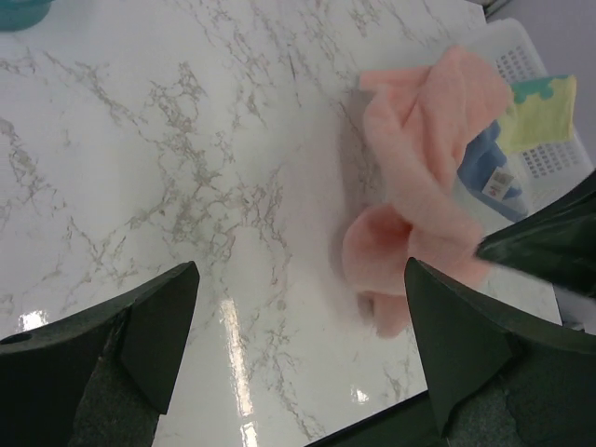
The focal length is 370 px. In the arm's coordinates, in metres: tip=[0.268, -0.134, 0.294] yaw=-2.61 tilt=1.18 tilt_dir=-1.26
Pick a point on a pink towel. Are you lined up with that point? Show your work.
Pink towel: pixel (425, 112)
Where the gripper would land if lowered vertically: (180, 300)
Error right in the picture ≈ 0.272 m
Error up in the picture ≈ 0.239 m
Picture right, in the arm's axes = (cos(yaw), sin(yaw)) = (cos(-2.61), sin(-2.61)) = (-0.862, -0.507)
Picture up, in the arm's axes = (-sin(yaw), cos(yaw)) = (0.507, -0.862)
Move = error right × picture right + error up × picture up = 0.272 × (-0.862, -0.507) + 0.239 × (0.507, -0.862) = (-0.113, -0.344) m
Goal = tip + move = (0.268, -0.134) + (-0.113, -0.344) = (0.155, -0.478) m
Length of the move = √((-0.113)² + (-0.344)²) = 0.362 m
Lined up (within 0.02 m)? 0.362 ≥ 0.02, so no
